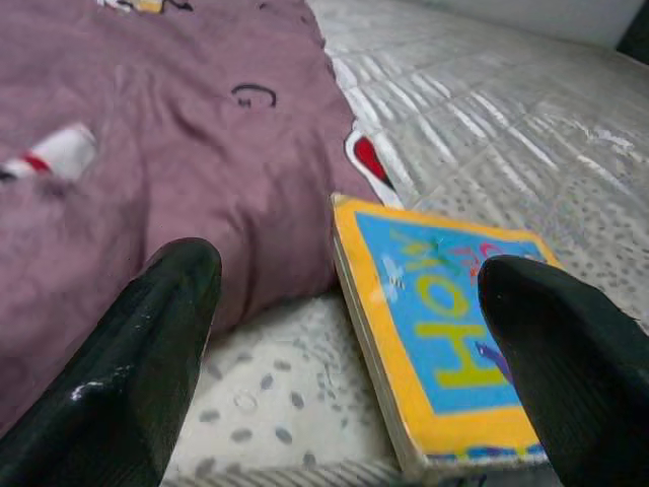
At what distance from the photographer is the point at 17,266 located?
0.430 ft

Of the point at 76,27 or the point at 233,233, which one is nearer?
the point at 233,233

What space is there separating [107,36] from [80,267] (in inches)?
15.47

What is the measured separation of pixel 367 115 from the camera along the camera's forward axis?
0.48 meters

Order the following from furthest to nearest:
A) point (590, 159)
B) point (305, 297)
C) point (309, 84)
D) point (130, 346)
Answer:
point (590, 159)
point (309, 84)
point (305, 297)
point (130, 346)

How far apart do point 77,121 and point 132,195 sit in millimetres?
145

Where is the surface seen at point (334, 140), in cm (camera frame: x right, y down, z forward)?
(0.6, -8.4, 33.5)

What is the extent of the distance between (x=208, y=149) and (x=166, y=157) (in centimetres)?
2.1

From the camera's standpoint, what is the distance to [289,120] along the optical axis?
0.25m

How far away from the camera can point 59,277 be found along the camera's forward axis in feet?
0.44

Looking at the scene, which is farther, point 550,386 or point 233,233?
point 233,233

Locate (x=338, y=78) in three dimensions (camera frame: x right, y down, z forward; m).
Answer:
(0.015, -0.224, 0.558)

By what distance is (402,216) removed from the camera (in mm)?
284

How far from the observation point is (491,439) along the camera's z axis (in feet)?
0.55

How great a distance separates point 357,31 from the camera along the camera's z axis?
2.664 ft

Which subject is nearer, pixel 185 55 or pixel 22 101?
pixel 22 101

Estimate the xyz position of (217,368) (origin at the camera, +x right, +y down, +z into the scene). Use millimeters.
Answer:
(-49, 56, 186)

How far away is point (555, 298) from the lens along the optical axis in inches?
2.87

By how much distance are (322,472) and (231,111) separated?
0.641 feet

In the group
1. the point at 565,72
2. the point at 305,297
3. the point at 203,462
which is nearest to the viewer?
the point at 203,462

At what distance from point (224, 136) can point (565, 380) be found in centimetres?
19.6

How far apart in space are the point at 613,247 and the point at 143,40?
0.51m

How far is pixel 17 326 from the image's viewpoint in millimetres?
124
